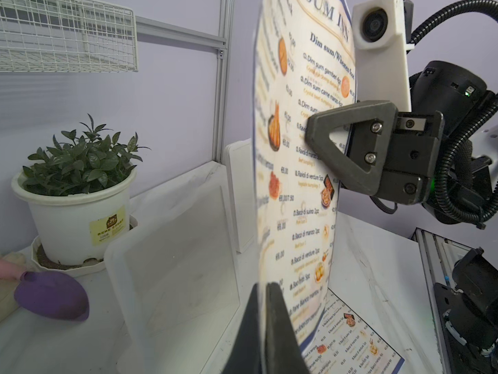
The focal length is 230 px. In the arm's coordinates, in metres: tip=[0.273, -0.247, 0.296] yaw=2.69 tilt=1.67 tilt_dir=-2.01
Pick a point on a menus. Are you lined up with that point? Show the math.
Menus: pixel (305, 75)
Where the gripper would land, going straight down: (269, 296)
Offset right in the image ~ 0.008 m
Offset up in the image ~ 0.067 m
Image right, in the arm's axes = (cos(yaw), sin(yaw)) = (cos(2.69), sin(2.69)) = (-0.900, 0.436)
Image up, in the arm's axes = (-sin(yaw), cos(yaw)) = (-0.436, -0.900)
Move = offset right * image right + offset up * image up = 0.008 * (-0.900, 0.436) + 0.067 * (-0.436, -0.900) = (-0.036, -0.057) m
Target = tip + move = (0.273, -0.247) + (-0.036, -0.057) = (0.237, -0.304) m
Distance to move = sqrt((-0.036)**2 + (-0.057)**2) = 0.067 m
Lined up (within 0.02 m)? 0.067 >= 0.02, so no
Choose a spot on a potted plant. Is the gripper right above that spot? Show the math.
Potted plant: pixel (72, 188)
Where the gripper would land, going straight down: (269, 296)
Offset right in the image ~ -0.290 m
Offset up in the image ~ 0.250 m
Image right, in the arm's axes = (cos(yaw), sin(yaw)) = (cos(2.69), sin(2.69)) = (-0.900, 0.436)
Image up, in the arm's axes = (-sin(yaw), cos(yaw)) = (-0.436, -0.900)
Move = offset right * image right + offset up * image up = -0.290 * (-0.900, 0.436) + 0.250 * (-0.436, -0.900) = (0.152, -0.351) m
Target = tip + move = (0.273, -0.247) + (0.152, -0.351) = (0.425, -0.598) m
Distance to move = sqrt(0.152**2 + (-0.351)**2) = 0.382 m
Lined up (within 0.02 m)? 0.382 >= 0.02, so no
